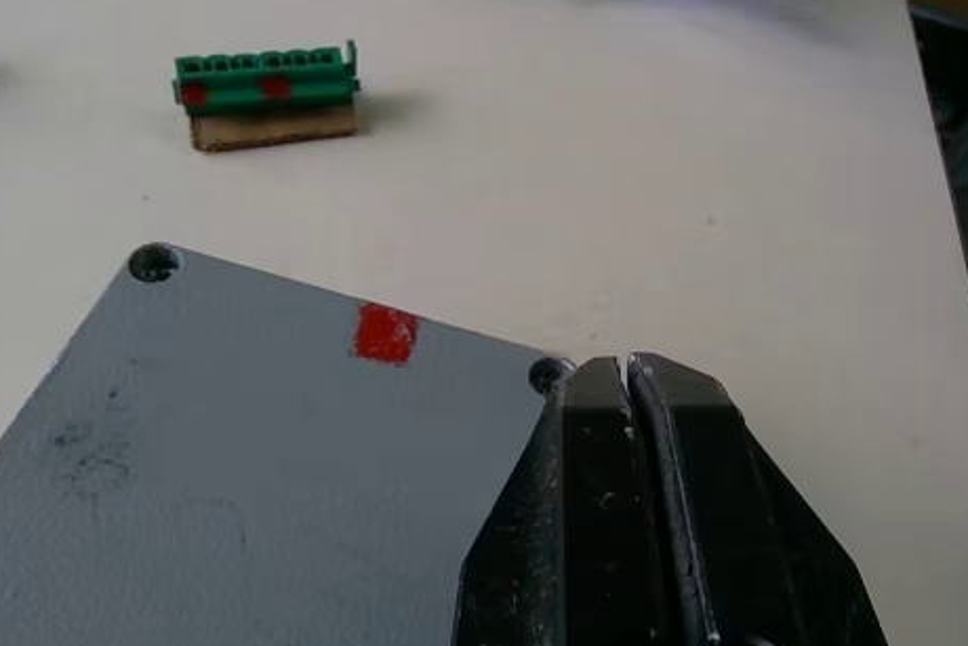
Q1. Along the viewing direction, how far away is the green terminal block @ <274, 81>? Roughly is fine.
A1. 22 centimetres.

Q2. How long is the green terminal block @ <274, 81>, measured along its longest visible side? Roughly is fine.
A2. 5 centimetres.

